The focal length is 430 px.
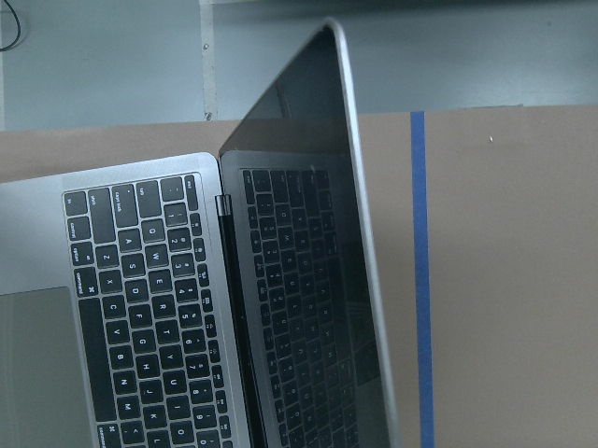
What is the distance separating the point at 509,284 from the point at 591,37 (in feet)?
3.847

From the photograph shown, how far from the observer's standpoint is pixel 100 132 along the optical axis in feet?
1.094

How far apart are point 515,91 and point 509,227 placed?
1.013 metres

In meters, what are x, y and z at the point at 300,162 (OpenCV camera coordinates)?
(0.001, -0.026, 0.180)

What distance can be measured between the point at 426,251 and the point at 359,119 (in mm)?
112

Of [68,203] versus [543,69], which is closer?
[68,203]

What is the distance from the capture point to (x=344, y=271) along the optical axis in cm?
15.1

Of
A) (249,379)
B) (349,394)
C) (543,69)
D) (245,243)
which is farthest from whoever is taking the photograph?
(543,69)

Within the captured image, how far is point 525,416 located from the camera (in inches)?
12.77

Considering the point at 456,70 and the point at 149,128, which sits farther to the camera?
the point at 456,70

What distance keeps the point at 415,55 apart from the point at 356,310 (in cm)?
118.7

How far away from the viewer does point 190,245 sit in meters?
0.322

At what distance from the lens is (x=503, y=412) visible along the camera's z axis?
1.067 ft

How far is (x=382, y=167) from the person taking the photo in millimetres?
328

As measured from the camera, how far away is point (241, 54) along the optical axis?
119.4cm

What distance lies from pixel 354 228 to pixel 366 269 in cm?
1.4

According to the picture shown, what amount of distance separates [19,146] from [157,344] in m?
0.188

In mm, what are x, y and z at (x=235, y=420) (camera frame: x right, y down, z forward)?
(-47, 145, 322)

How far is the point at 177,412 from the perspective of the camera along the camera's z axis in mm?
323

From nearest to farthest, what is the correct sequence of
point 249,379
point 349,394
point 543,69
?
point 349,394 → point 249,379 → point 543,69

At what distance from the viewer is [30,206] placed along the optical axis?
12.84 inches

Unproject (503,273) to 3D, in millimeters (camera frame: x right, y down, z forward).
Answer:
(153, 35, 325)
